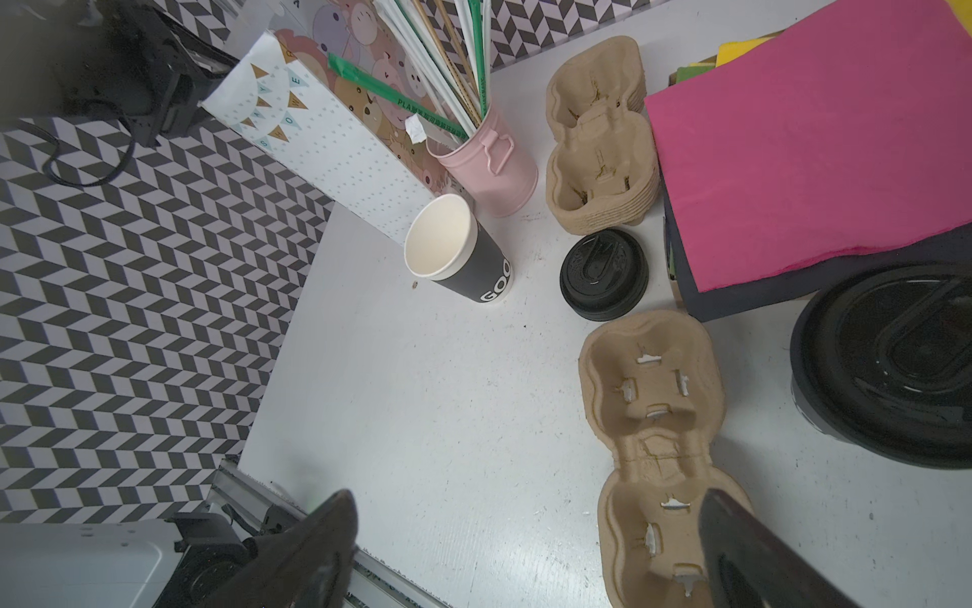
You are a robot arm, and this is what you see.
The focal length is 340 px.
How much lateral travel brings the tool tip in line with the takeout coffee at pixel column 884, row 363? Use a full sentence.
The lateral offset of the takeout coffee at pixel column 884, row 363 from the gripper fingertips is 16.2 cm to the right.

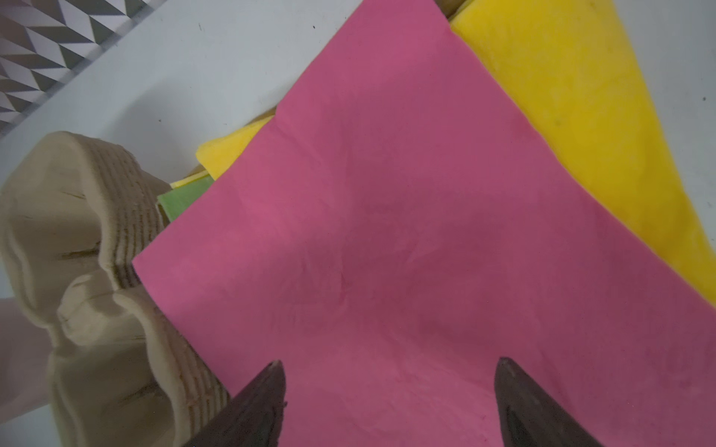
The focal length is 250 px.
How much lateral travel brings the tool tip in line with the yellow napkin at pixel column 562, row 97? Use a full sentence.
The lateral offset of the yellow napkin at pixel column 562, row 97 from the gripper fingertips is 7.3 cm to the right.

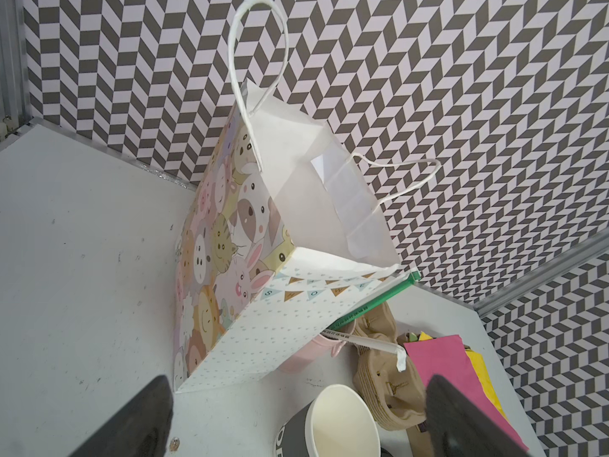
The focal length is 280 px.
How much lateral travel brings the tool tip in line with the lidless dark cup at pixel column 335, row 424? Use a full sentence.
The lateral offset of the lidless dark cup at pixel column 335, row 424 from the gripper fingertips is 5.2 cm to the right.

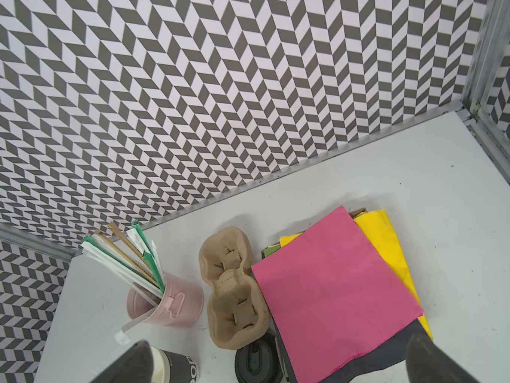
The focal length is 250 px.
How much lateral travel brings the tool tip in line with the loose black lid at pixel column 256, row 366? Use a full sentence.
The lateral offset of the loose black lid at pixel column 256, row 366 from the gripper fingertips is 1.7 cm to the left.

